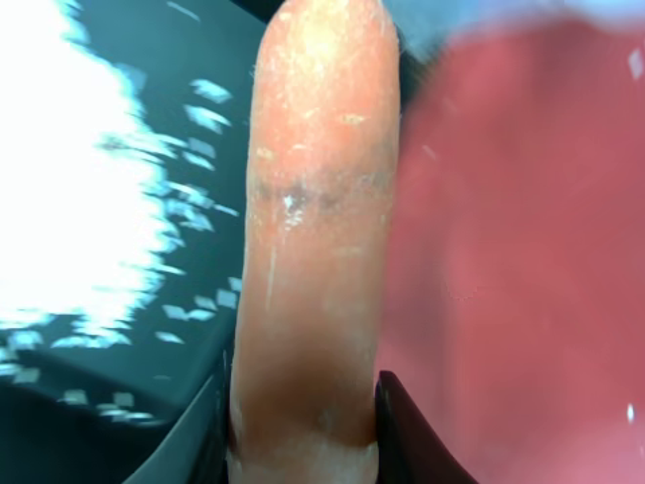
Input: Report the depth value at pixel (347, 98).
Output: 0.070 m
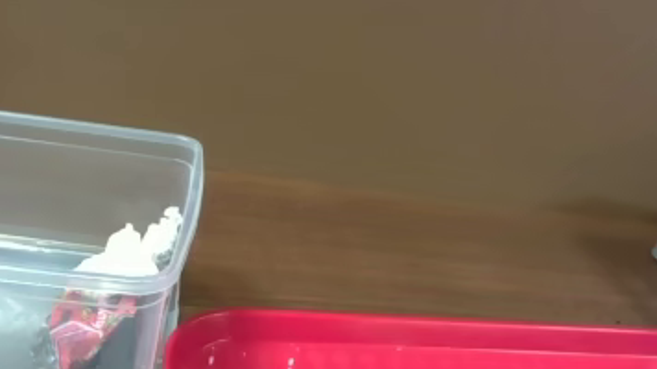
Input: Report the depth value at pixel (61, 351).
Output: 0.247 m
